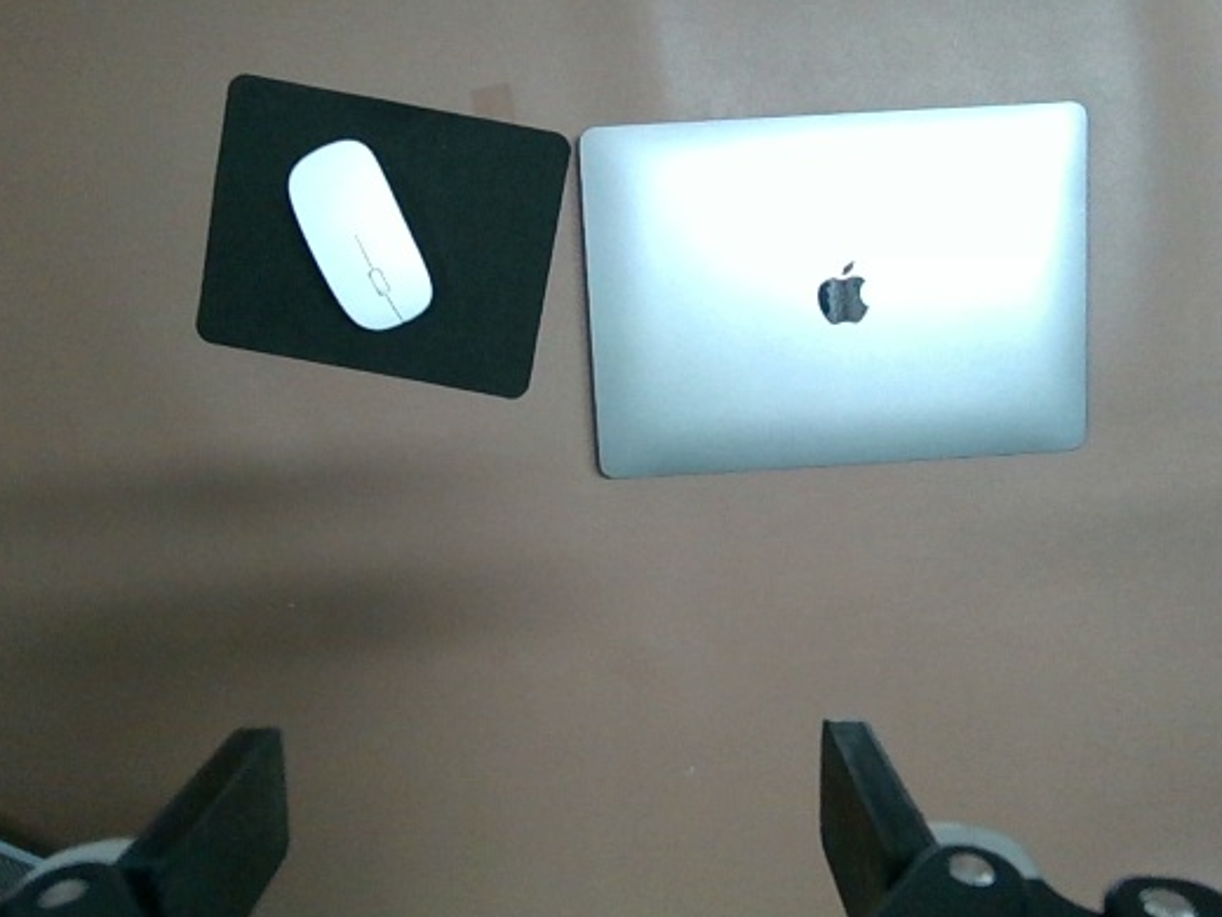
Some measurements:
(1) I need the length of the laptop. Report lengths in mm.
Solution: Tip to tip, the laptop measures about 303 mm.
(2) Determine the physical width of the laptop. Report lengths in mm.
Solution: The width across the laptop works out to 207 mm.
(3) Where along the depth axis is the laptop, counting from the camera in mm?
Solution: Relative to the camera, the laptop sits at a depth of 546 mm.
